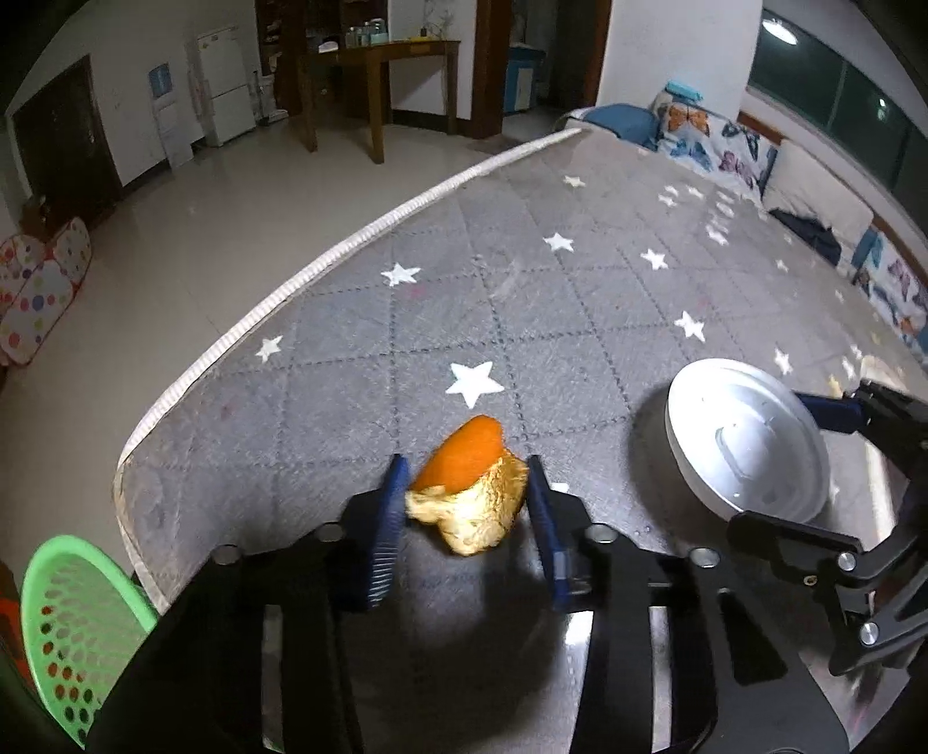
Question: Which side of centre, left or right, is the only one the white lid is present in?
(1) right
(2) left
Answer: 1

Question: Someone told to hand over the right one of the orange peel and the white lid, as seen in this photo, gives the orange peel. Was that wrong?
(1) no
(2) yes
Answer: 2

